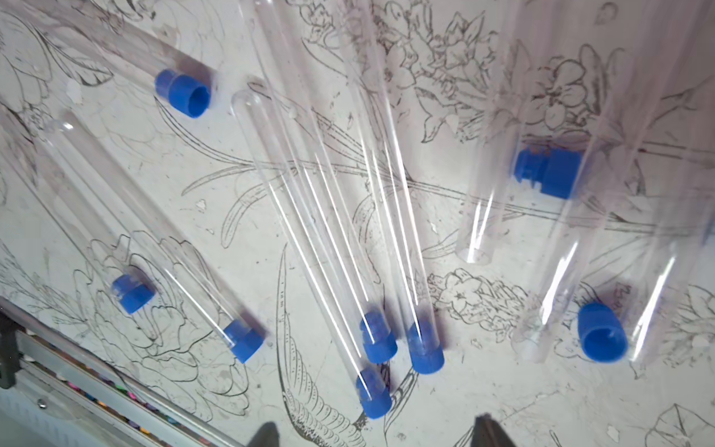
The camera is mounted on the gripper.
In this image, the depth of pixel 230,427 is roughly 267 millimeters.
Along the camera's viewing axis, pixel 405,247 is 173 millimeters out.
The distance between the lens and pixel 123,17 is 187 millimeters.
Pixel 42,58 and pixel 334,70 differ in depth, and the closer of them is pixel 334,70.
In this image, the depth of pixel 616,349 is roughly 135 millimeters.
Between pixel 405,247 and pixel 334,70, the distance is 77 millimeters.
